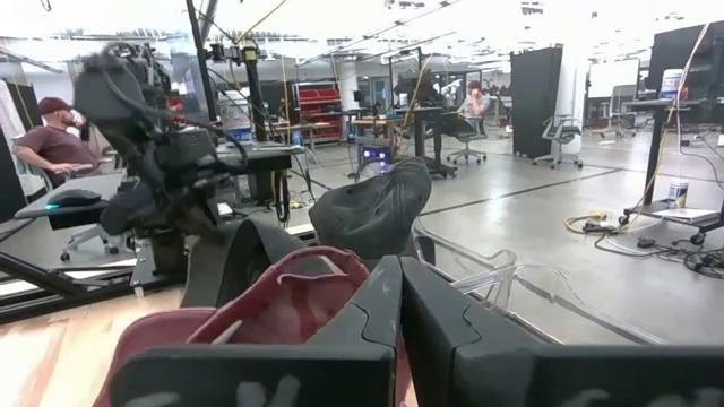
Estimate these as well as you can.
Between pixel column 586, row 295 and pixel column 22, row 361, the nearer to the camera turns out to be pixel column 22, row 361.
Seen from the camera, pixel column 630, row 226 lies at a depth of 293 cm.
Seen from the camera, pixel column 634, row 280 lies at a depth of 221 cm.
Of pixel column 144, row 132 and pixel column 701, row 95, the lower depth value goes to pixel column 144, row 132.
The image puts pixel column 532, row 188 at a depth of 414 cm.
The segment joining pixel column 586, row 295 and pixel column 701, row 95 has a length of 165 cm.
